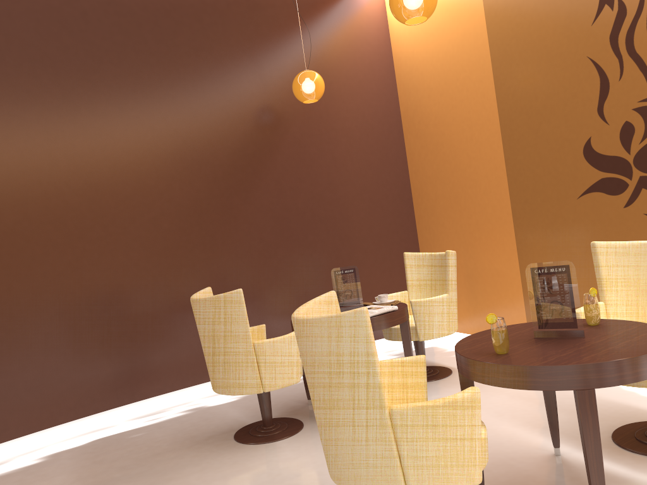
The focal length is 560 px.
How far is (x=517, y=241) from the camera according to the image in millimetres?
4753

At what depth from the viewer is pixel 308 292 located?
561 centimetres

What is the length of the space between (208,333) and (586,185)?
284cm

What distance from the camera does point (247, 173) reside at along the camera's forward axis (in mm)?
5391

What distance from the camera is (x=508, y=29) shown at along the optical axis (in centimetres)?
453

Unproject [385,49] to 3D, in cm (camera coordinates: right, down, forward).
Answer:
(67, -211, 612)

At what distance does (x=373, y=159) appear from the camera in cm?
600

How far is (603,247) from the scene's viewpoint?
319 cm

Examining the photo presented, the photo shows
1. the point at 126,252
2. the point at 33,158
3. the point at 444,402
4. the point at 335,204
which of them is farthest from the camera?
the point at 335,204

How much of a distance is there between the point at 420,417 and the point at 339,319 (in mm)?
413

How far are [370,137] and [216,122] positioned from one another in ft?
5.50

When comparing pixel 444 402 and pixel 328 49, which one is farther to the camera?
pixel 328 49

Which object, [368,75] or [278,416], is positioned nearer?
[278,416]

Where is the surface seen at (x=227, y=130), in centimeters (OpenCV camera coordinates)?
(-91, -106, 532)

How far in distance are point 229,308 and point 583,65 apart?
116 inches

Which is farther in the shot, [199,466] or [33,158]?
[33,158]

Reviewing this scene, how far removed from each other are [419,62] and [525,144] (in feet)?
5.61

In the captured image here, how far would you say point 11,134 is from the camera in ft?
14.1

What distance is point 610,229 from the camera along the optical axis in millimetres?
3902

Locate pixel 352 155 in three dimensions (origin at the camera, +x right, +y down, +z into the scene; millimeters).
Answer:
(309, -922, 5900)

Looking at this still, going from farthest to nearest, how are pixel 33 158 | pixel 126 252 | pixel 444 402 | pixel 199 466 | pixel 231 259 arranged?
pixel 231 259 > pixel 126 252 > pixel 33 158 > pixel 199 466 > pixel 444 402

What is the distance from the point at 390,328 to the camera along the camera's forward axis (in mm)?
4513

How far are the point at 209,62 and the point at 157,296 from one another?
223cm
